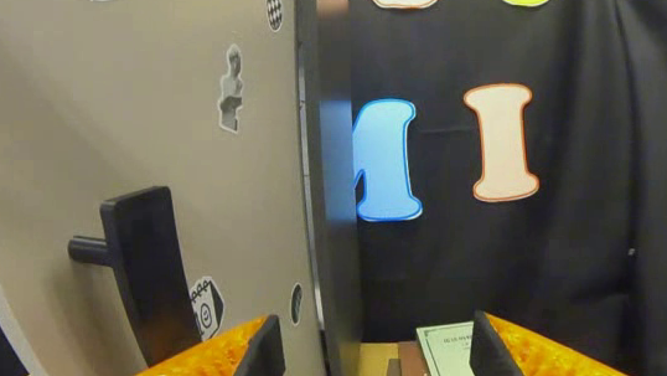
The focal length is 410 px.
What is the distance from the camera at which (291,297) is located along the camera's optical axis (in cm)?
37.6

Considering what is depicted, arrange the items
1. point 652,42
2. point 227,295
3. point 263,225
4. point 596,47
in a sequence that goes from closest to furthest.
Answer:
point 227,295
point 263,225
point 652,42
point 596,47

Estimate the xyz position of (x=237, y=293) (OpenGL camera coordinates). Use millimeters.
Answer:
(-69, -85, -267)

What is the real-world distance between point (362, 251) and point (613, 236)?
60.0 cm

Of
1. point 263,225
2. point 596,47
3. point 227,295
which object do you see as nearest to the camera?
point 227,295

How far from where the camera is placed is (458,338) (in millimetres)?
713

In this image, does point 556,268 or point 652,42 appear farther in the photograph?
point 556,268

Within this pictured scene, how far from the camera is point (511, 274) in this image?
89.8 centimetres

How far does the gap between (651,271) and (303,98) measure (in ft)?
2.635

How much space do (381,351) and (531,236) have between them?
482 mm

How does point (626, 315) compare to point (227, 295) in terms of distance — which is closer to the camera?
point (227, 295)

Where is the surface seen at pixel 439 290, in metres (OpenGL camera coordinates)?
(0.255, -0.292, -0.919)

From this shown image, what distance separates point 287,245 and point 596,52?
0.922 metres

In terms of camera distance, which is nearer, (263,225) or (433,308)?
(263,225)

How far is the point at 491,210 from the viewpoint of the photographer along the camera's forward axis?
0.884 metres

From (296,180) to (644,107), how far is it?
2.611 feet

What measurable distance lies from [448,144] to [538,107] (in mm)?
257

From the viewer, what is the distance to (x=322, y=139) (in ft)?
1.321

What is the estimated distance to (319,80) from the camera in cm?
38.8

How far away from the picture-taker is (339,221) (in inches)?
19.61

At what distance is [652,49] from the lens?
2.031 ft

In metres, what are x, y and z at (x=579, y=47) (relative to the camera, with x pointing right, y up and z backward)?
(0.625, 0.400, -0.807)

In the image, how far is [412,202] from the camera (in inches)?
34.83
